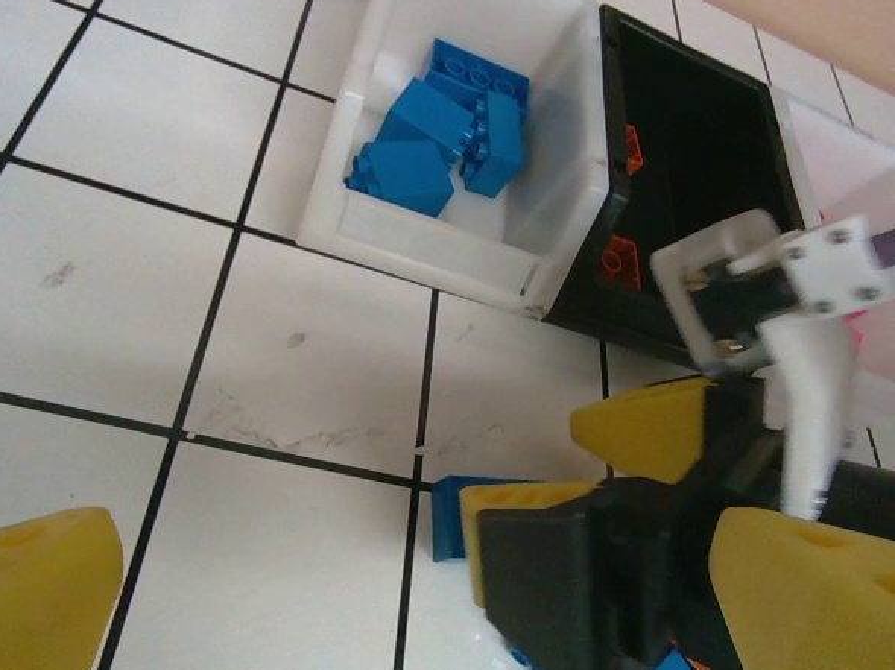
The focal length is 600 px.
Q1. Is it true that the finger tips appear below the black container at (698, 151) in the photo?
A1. yes

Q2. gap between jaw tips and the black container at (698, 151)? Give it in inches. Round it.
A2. 15

